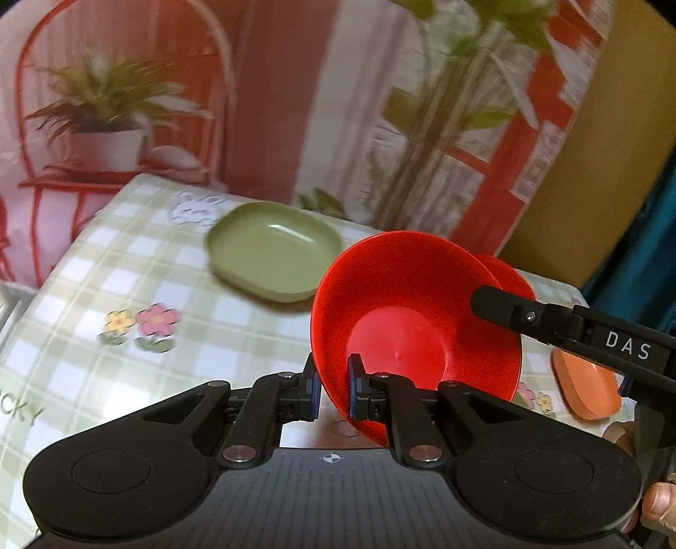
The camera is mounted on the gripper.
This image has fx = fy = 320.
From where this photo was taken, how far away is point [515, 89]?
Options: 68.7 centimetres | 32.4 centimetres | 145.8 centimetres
32.4 centimetres
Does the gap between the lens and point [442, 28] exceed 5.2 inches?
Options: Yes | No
Yes
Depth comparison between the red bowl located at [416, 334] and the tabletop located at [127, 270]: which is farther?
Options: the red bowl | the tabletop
the tabletop
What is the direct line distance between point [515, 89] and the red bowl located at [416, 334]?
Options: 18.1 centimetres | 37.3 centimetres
37.3 centimetres
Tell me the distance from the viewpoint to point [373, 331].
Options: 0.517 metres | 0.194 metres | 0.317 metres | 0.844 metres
0.194 metres
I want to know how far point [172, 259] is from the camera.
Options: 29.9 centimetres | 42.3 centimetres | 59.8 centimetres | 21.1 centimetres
29.9 centimetres
